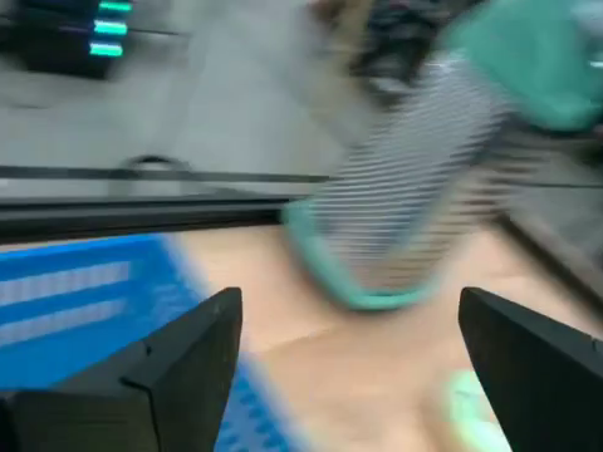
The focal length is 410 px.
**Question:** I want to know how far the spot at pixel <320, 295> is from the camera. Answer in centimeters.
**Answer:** Close to 33.0 cm.

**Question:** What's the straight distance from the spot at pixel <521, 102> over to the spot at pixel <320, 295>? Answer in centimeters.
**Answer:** Around 19.7 cm.

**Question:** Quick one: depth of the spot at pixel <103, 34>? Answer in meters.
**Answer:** The camera is 2.054 m from the spot at pixel <103, 34>.

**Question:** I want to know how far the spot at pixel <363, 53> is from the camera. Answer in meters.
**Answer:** About 4.443 m.

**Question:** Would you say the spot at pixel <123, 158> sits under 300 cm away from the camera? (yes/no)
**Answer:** yes

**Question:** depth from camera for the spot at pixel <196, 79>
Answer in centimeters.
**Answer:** Looks like 273.3 cm.

